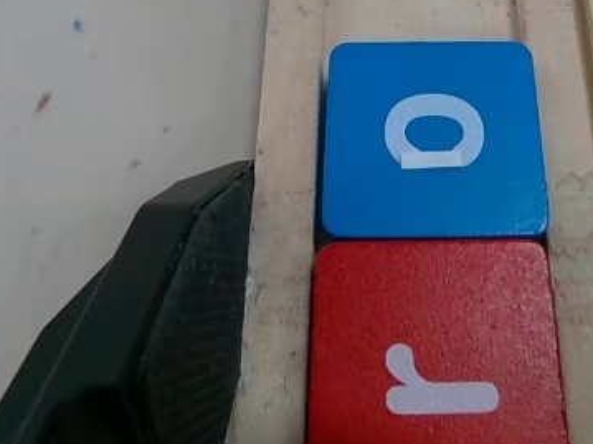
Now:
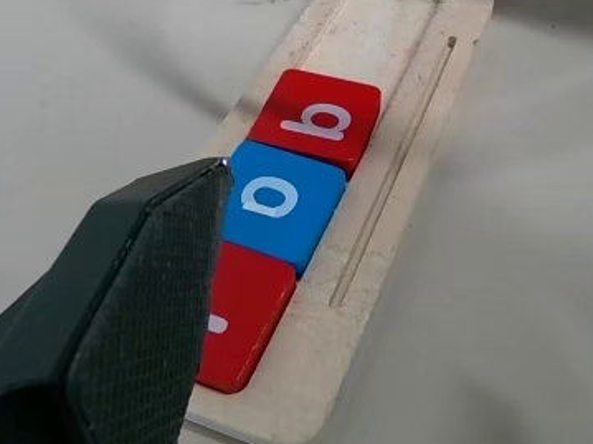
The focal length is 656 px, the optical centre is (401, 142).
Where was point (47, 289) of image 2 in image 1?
on the gripper
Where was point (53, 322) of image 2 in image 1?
on the gripper
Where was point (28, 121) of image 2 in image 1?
out of view
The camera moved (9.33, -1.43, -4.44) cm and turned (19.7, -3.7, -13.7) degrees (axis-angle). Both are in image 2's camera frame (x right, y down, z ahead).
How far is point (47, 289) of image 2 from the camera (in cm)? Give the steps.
Match in image 1: it moves with the camera, so can't triangulate
Depth by eye ≈ 6.4 cm
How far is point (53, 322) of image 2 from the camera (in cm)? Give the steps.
Match in image 1: it moves with the camera, so can't triangulate
Depth by eye ≈ 6.0 cm
